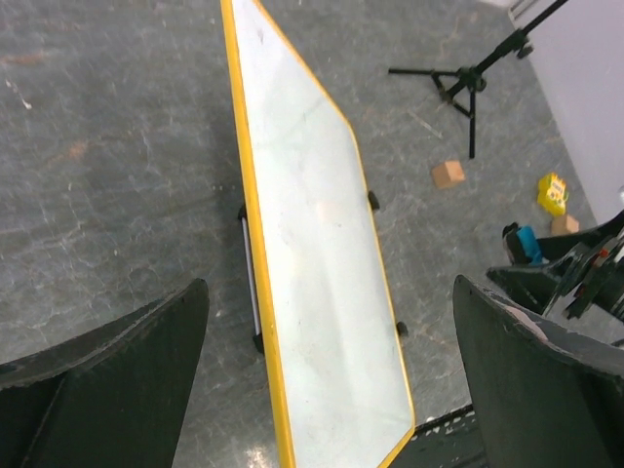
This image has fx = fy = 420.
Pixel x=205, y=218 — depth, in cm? 42.8cm.
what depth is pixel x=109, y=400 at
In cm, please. 8.6cm.
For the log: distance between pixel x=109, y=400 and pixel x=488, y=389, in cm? 9.3cm.
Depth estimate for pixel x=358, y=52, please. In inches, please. 24.3in.
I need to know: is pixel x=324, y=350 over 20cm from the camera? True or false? True.
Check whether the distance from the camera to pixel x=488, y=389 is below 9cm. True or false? False.
